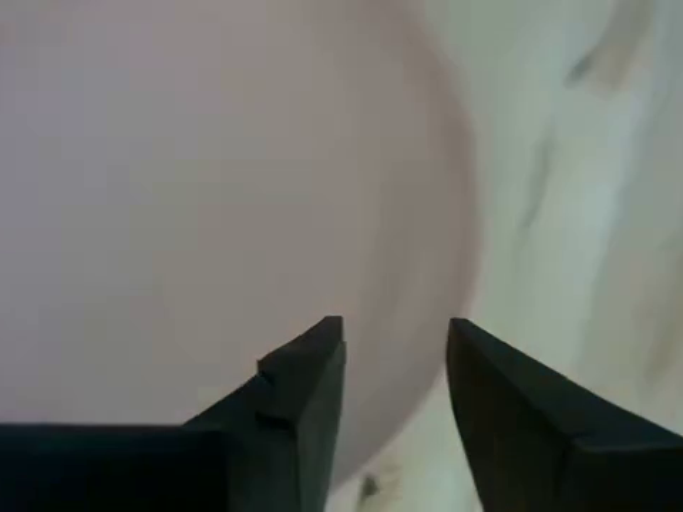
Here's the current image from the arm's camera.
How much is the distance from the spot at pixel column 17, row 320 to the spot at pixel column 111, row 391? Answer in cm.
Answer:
3.7 cm.
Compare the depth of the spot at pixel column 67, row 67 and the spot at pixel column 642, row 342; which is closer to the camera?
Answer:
The spot at pixel column 67, row 67.
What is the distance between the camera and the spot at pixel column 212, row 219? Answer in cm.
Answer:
15.7 cm.
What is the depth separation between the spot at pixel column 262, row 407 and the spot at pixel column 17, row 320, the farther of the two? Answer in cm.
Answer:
7.9 cm.
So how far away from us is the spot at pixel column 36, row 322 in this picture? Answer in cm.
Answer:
14.5 cm.
